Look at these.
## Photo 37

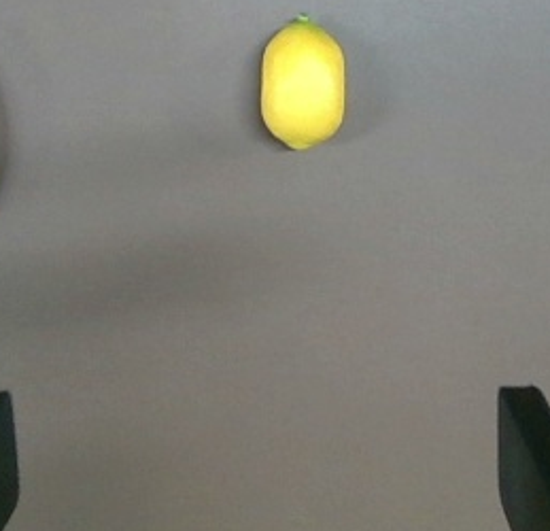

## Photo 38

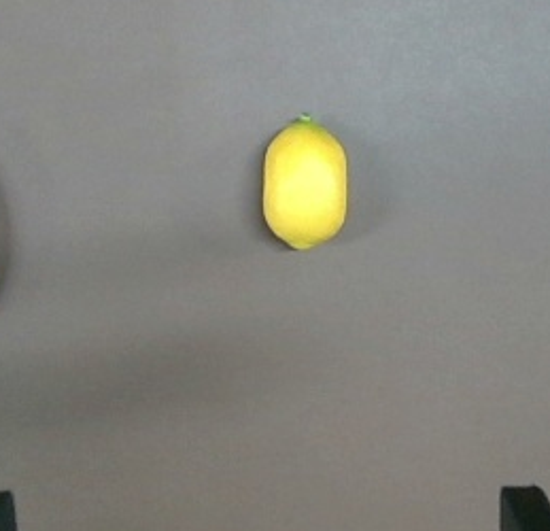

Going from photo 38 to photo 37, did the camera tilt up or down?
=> Down.
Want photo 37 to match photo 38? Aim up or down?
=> Up.
